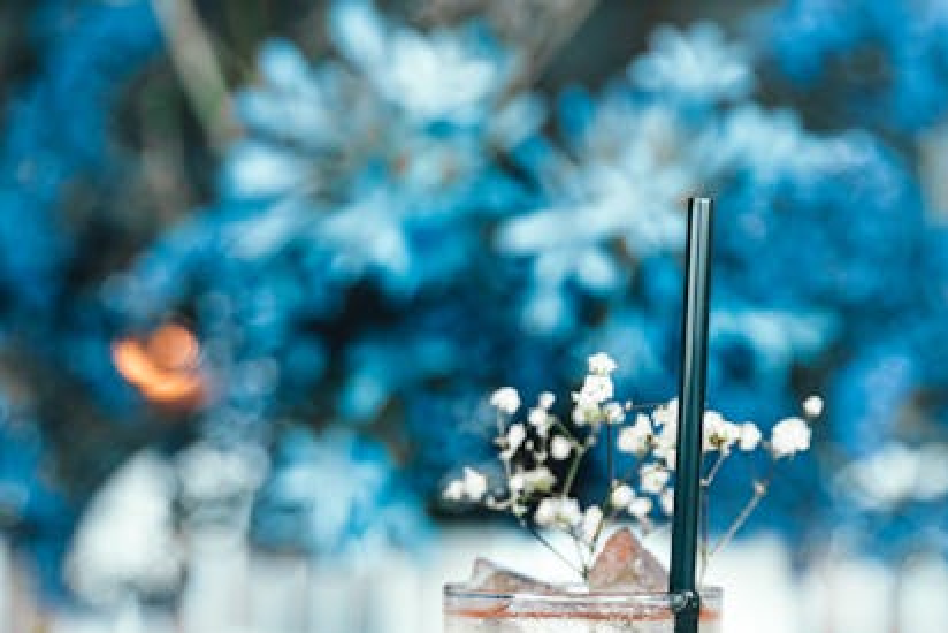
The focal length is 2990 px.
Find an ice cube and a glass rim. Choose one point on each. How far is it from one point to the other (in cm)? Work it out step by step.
Ice cube: at (505, 581), depth ≈ 68.7 cm
Glass rim: at (578, 599), depth ≈ 66.5 cm
Offset across the image ≈ 1.8 cm
Depth offset = 68.7 - 66.5 = 2.2 cm
Distance = sqrt(offset across the image^2 + depth offset^2) = sqrt(1.8^2 + 2.2^2) = 2.8 cm
